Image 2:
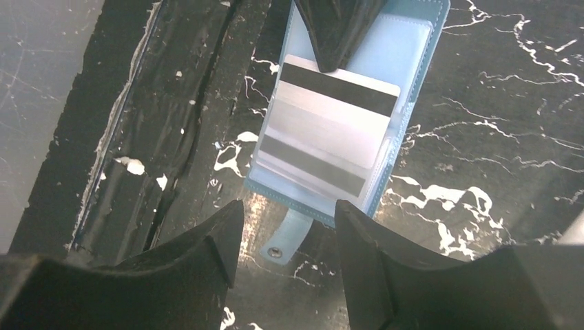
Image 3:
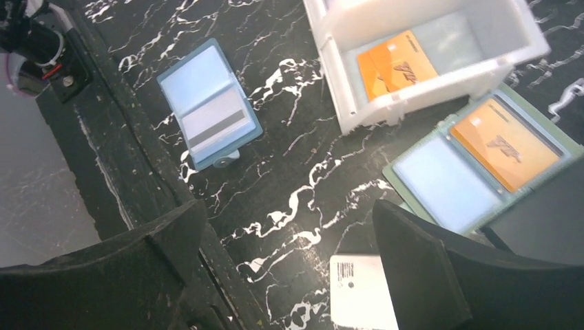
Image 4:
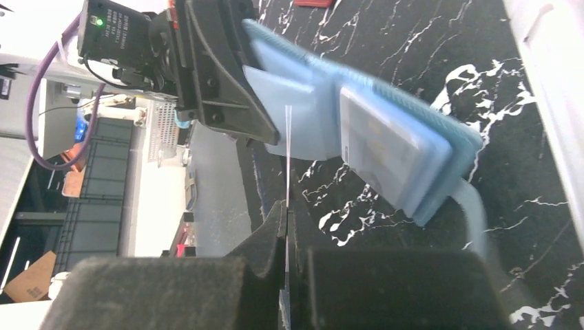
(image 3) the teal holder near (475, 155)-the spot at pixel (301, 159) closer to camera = teal holder near (475, 155)
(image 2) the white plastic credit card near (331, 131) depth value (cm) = 19.9
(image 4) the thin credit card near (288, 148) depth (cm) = 21.2
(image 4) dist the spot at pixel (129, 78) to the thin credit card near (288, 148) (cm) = 23.0
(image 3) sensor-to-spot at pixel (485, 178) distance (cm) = 30.0
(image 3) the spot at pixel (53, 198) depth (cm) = 46.5
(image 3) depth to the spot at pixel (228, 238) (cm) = 37.3
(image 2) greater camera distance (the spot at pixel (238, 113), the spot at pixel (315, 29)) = spot at pixel (238, 113)
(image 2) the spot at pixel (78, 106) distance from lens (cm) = 26.9
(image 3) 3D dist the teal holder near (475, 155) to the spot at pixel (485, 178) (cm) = 2.5
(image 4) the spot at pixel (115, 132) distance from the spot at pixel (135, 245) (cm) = 108.6
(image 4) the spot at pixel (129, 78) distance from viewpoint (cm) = 32.9
